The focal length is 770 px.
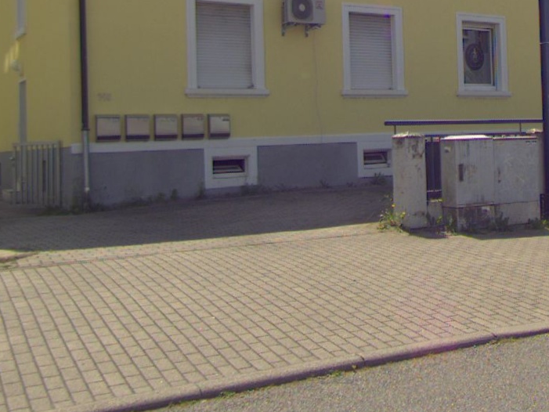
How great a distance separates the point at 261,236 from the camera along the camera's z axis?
8797mm

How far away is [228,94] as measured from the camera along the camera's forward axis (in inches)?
567

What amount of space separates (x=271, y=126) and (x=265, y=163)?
2.29 feet

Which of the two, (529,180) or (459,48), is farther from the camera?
(459,48)

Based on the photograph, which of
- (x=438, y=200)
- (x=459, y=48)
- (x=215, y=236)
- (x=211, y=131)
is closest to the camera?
(x=215, y=236)

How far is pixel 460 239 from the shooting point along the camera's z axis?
26.7 ft

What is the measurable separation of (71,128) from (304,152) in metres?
4.28

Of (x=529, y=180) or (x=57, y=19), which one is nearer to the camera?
(x=529, y=180)

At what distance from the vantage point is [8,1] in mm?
18060

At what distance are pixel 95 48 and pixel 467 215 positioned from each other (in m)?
7.11

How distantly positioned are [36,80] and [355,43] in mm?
6143

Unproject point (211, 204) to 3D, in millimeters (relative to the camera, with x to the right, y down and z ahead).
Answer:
(-913, -30, 11903)

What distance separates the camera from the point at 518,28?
685 inches

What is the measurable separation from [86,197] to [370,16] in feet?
21.9

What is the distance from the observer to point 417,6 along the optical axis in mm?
16160

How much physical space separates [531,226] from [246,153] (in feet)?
21.9

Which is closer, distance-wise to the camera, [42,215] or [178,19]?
[42,215]

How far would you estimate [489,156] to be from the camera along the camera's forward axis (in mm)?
9681

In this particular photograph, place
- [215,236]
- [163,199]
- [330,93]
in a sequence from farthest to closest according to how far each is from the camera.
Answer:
[330,93]
[163,199]
[215,236]

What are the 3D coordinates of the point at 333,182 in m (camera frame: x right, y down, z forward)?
(1.10, -0.43, 14.47)

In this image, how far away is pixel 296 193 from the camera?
12.8m

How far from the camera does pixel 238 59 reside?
14.6 m

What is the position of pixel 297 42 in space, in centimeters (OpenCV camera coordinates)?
(45, -306, 1499)
